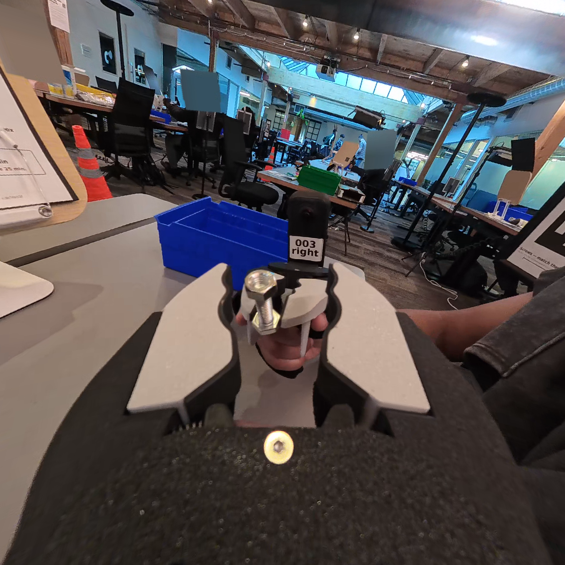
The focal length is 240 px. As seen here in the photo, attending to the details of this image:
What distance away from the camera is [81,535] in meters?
0.038

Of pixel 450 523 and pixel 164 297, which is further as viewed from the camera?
pixel 164 297

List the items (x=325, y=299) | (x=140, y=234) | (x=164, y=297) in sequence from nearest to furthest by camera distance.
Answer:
1. (x=325, y=299)
2. (x=164, y=297)
3. (x=140, y=234)

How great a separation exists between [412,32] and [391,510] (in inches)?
183.94

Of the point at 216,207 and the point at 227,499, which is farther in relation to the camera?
the point at 216,207

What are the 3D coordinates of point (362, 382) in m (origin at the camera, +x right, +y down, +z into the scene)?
(0.022, 0.028, 0.065)

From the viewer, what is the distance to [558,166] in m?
3.911

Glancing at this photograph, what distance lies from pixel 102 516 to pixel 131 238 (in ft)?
1.931

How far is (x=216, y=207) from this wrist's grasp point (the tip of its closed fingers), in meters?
0.503

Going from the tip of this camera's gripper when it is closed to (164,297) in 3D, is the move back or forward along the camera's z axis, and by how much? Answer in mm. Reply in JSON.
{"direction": "forward", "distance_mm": 251}

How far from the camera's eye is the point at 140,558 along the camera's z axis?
0.119 ft

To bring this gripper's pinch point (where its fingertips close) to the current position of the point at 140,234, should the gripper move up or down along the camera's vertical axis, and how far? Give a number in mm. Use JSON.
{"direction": "up", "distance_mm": 101}

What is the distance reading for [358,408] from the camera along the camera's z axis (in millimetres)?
65

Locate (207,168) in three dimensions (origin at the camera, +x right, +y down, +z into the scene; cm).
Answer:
(-152.0, -229.1, 477.4)

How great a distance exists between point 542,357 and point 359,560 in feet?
1.146

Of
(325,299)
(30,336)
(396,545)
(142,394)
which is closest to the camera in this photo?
(396,545)

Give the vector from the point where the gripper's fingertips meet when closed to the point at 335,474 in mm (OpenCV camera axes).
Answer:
(11, 46, -98)

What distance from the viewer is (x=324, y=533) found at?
3.9 centimetres

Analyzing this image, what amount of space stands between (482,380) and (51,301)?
1.997 feet

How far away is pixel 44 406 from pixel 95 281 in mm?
214

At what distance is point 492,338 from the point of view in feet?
1.012

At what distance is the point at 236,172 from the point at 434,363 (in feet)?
7.867

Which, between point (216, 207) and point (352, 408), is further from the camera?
point (216, 207)

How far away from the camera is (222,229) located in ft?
1.981

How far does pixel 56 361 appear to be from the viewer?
10.44 inches

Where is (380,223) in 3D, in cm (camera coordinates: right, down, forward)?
(192.0, -116.1, 466.6)

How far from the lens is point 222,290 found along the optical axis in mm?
102
